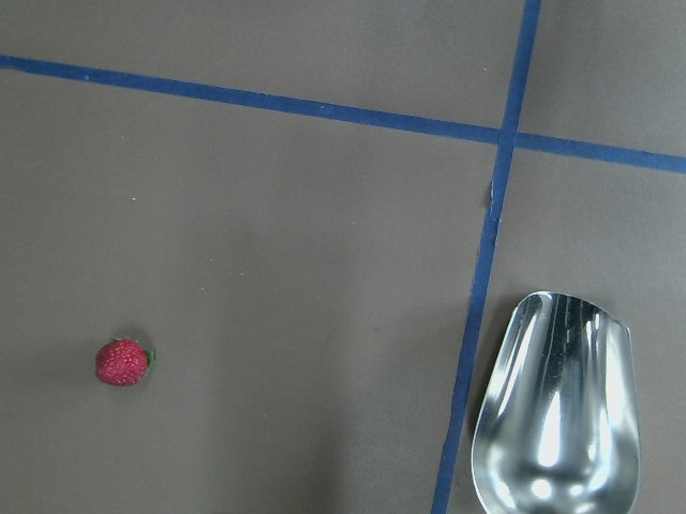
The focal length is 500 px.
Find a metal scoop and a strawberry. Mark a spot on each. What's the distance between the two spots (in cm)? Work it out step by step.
Metal scoop: pixel (555, 444), depth: about 30.5 cm
Strawberry: pixel (122, 361), depth: about 31.5 cm
Offset in the image plane: about 27.6 cm
Depth offset = 31.5 - 30.5 = 1.0 cm
Total distance = sqrt(offset in the image plane^2 + depth offset^2) = sqrt(27.6^2 + 1.0^2) = 27.6 cm
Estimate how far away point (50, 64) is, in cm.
33.7
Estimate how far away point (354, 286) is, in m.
0.328
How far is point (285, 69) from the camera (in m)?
0.326
